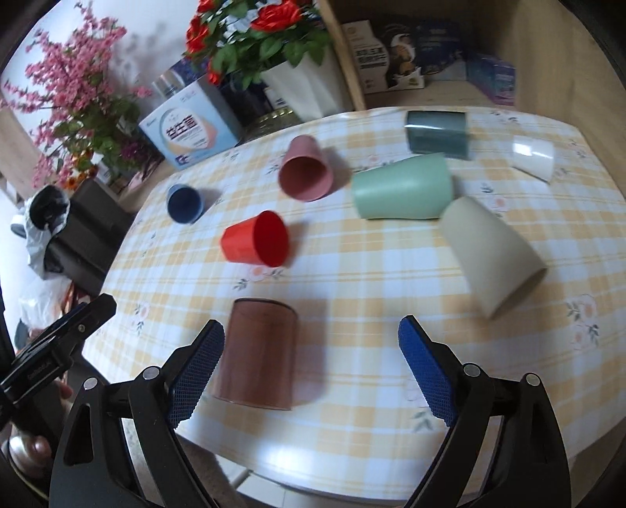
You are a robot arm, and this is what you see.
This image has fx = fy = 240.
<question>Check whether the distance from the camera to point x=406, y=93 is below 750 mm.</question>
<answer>yes</answer>
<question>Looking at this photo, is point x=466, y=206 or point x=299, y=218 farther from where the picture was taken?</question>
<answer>point x=299, y=218</answer>
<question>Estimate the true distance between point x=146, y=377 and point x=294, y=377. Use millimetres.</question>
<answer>163</answer>
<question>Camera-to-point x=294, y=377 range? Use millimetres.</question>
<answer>207</answer>
